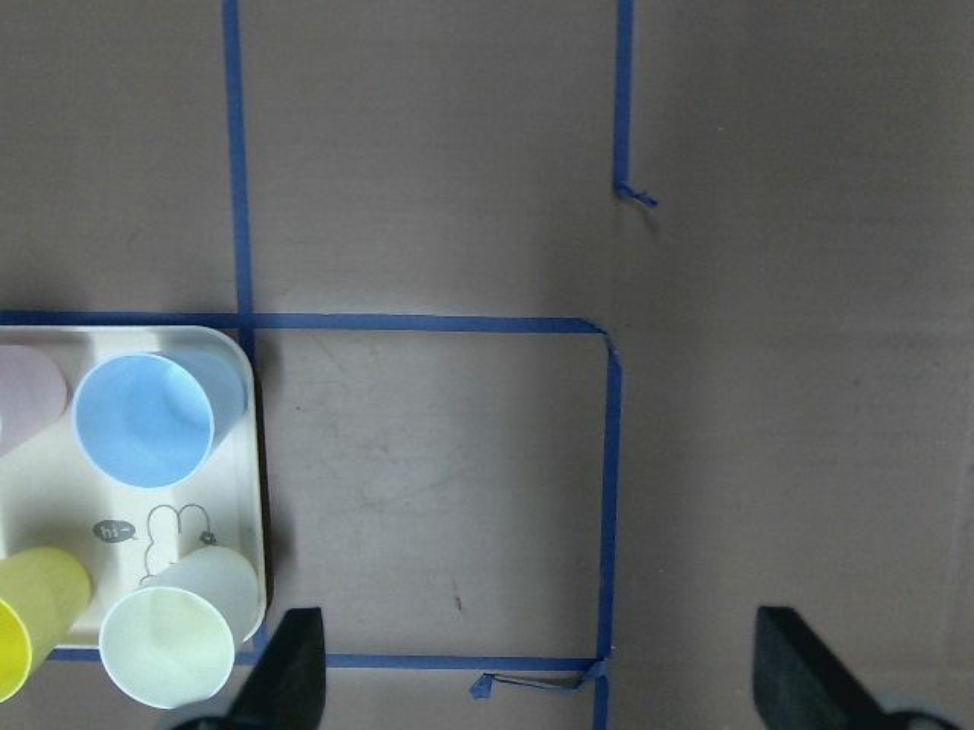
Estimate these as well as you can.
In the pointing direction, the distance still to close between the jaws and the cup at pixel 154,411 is 28.9 cm.
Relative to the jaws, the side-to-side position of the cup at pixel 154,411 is 22.9 cm to the left.
